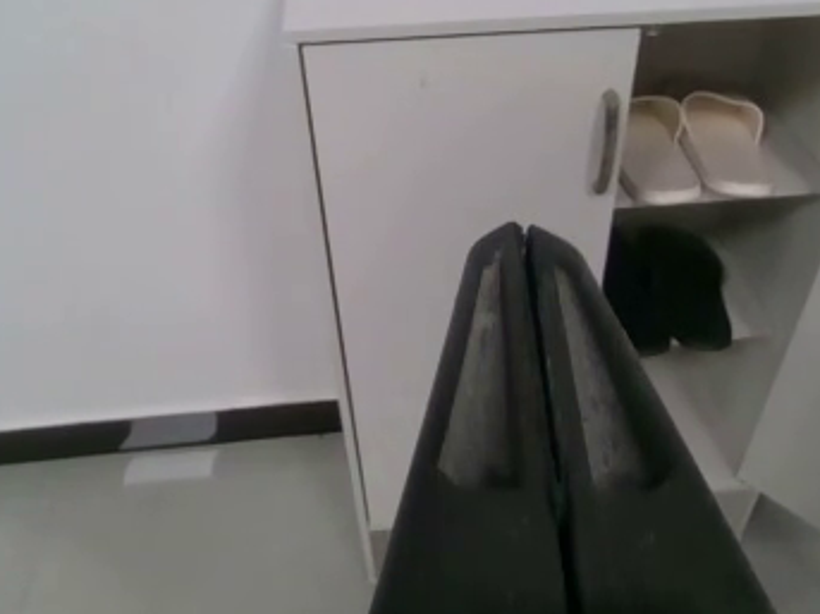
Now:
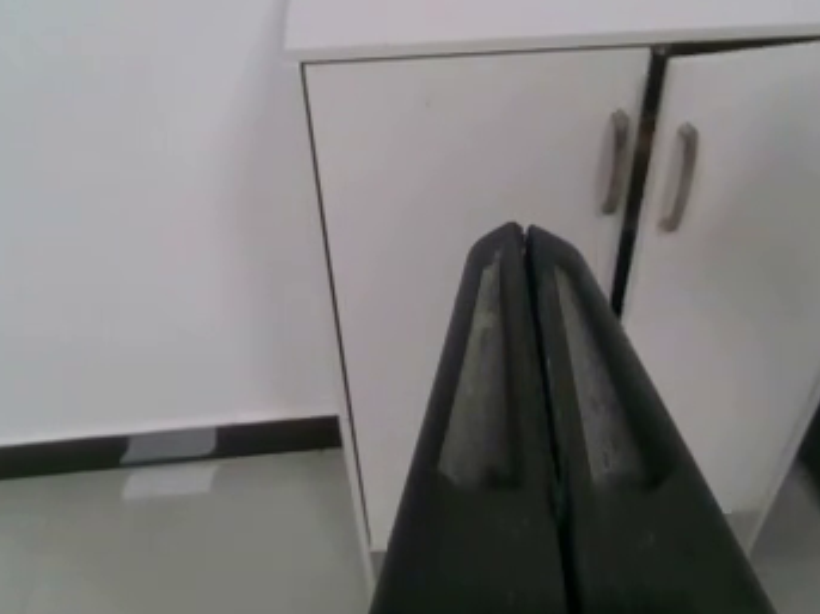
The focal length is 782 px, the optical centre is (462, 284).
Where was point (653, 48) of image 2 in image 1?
[644, 29]
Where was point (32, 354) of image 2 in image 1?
[34, 341]
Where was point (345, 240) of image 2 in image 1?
[343, 220]
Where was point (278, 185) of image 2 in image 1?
[277, 171]
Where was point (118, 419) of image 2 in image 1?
[119, 404]
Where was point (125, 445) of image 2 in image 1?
[127, 429]
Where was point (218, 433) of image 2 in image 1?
[219, 418]
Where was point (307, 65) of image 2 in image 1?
[305, 46]
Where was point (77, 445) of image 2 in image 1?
[79, 432]
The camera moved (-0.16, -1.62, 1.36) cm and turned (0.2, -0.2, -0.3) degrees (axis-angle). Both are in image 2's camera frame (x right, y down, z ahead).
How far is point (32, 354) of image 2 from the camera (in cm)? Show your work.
In image 1: (34, 341)
Lens distortion: small
With the camera's turn undone = (34, 341) rotated by (-0.2, 0.2, 0.3) degrees = (37, 341)
Parallax in y = 341 - 354 = -13 px
Pixels from centre = 341 - 284 = 57 px
Depth = (focal length * move down - pixels from centre * move ahead) / parallax = (782 * (-1.62) - 57 * 1.36) / (-13) = (-1266.84 - 77.52) / (-13) = -1344.36 / (-13) = 103.4 cm
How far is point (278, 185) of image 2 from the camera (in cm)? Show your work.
In image 1: (277, 171)
Lens distortion: small
With the camera's turn undone = (277, 171) rotated by (-0.2, 0.2, 0.3) degrees = (281, 173)
Parallax in y = 173 - 185 = -12 px
Pixels from centre = 173 - 284 = -111 px
Depth = (focal length * move down - pixels from centre * move ahead) / parallax = (782 * (-1.62) - (-111) * 1.36) / (-12) = (-1266.84 - (-150.96)) / (-12) = -1115.88 / (-12) = 93.0 cm
